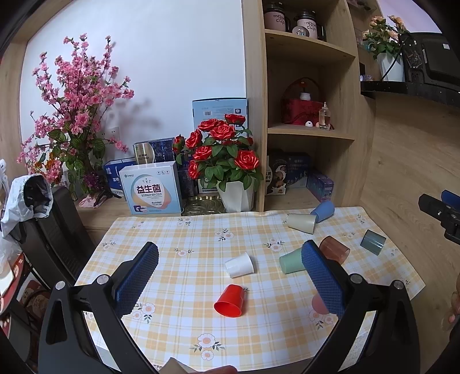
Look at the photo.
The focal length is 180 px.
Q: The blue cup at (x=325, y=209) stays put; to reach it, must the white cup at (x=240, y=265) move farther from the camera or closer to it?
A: farther
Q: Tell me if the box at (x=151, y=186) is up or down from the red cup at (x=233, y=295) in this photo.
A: up
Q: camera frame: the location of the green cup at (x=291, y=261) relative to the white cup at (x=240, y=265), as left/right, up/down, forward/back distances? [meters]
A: 0.140m to the right; 0.005m up; 0.004m back
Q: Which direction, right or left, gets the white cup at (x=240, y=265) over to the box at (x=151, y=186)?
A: left
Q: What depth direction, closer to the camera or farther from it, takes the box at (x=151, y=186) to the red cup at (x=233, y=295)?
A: closer
